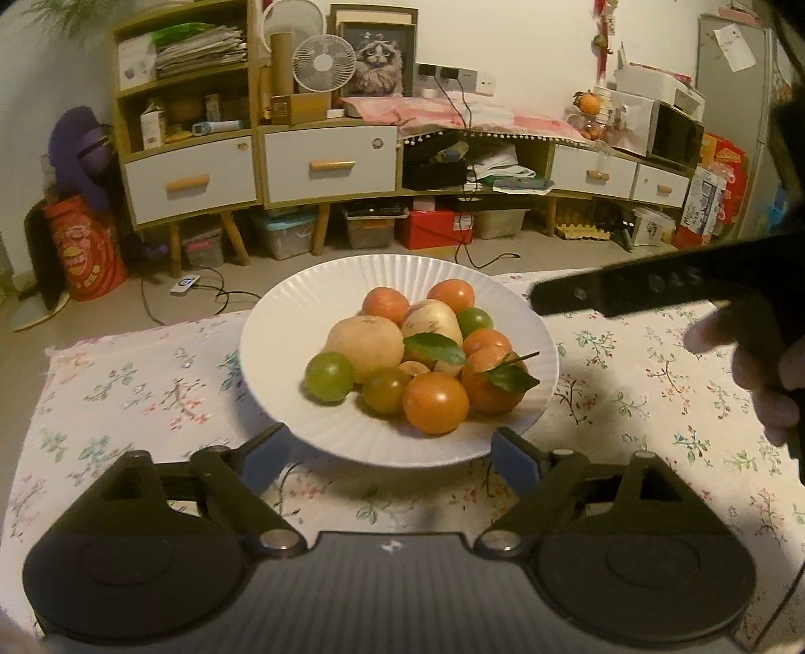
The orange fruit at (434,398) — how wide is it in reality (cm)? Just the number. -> 3.5
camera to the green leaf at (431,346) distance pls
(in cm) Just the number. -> 19.6
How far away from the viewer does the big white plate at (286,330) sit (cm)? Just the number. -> 26.1
